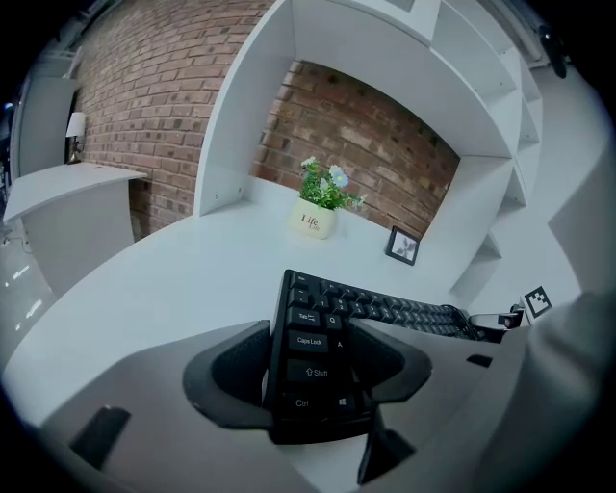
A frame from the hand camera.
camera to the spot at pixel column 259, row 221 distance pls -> 12.9 in
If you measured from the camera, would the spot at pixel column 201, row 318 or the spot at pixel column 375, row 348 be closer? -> the spot at pixel column 375, row 348
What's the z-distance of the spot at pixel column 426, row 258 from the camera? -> 18.4 in
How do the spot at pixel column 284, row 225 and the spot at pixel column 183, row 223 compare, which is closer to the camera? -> the spot at pixel column 183, row 223
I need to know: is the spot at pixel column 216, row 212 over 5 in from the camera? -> yes
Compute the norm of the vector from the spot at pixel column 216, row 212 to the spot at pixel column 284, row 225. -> 6.5 in
